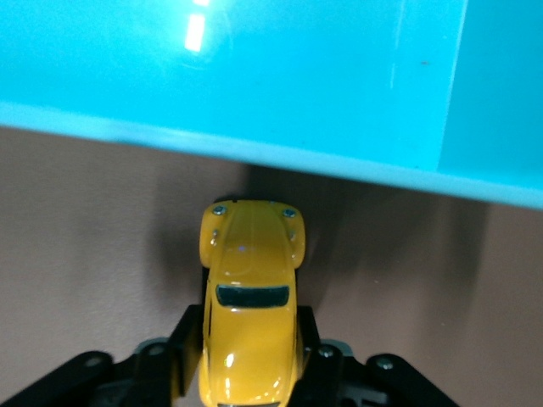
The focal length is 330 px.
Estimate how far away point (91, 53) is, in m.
0.150
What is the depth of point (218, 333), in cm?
12.7
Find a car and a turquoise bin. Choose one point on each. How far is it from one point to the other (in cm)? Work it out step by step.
Car: at (251, 239), depth ≈ 13.9 cm
Turquoise bin: at (410, 93), depth ≈ 16.7 cm
Gap across the image ≈ 10.7 cm
Depth gap = 16.7 - 13.9 = 2.8 cm
Total distance = √(gap across the image² + depth gap²) = √(10.7² + 2.8²) = 11.1 cm
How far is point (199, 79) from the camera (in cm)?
15.6
